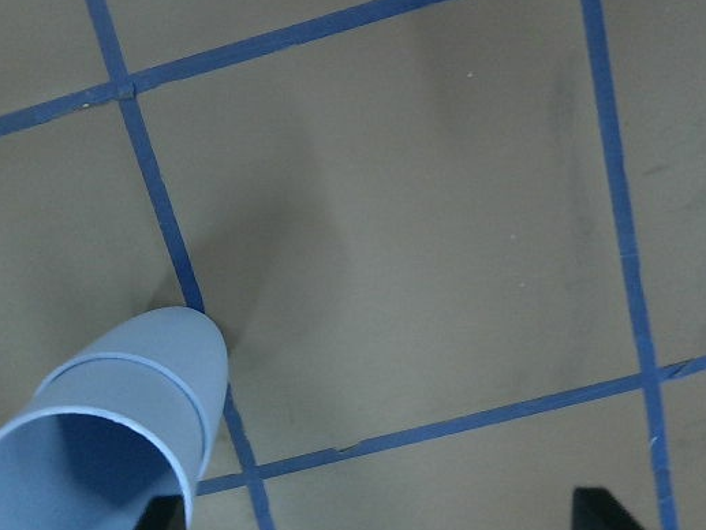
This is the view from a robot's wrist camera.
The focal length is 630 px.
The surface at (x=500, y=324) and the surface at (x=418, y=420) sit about 7.6 cm from each other.
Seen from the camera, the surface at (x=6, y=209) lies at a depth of 34.2 cm.
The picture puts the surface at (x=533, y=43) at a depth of 32.6 cm.
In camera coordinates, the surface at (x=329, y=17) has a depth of 32.0 cm.
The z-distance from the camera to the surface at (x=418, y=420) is 37.9 cm.
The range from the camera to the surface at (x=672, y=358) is 37.2 cm.
